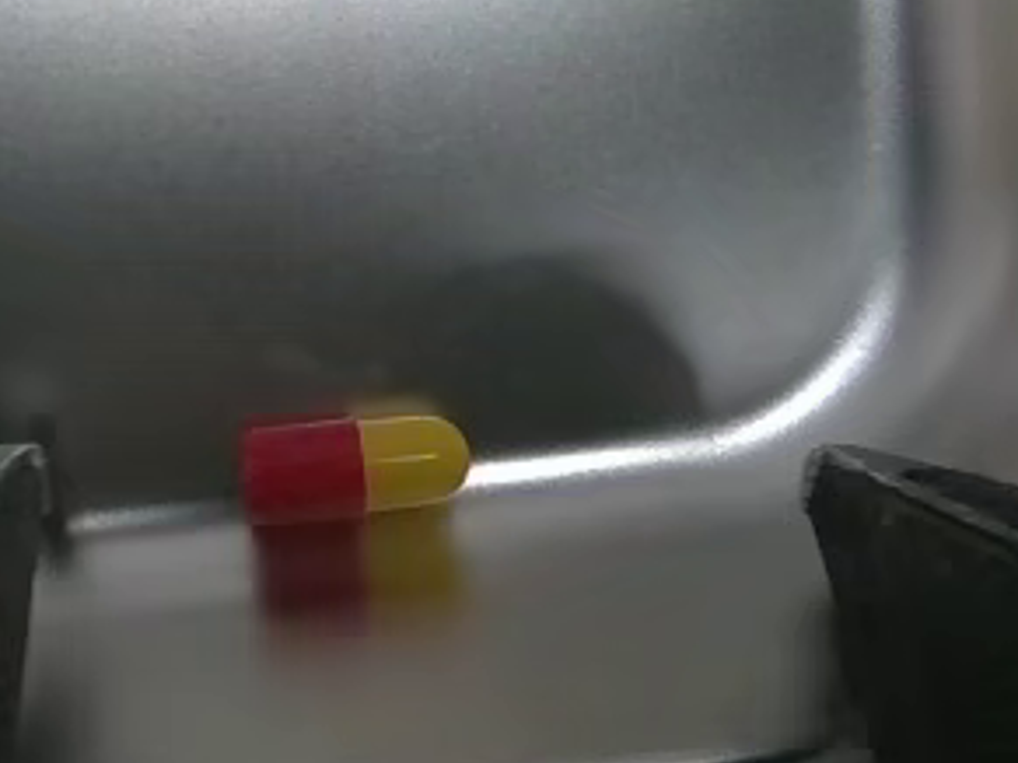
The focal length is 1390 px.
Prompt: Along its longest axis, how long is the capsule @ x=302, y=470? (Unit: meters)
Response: approximately 0.018 m

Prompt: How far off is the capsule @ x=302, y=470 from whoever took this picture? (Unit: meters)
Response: approximately 0.112 m

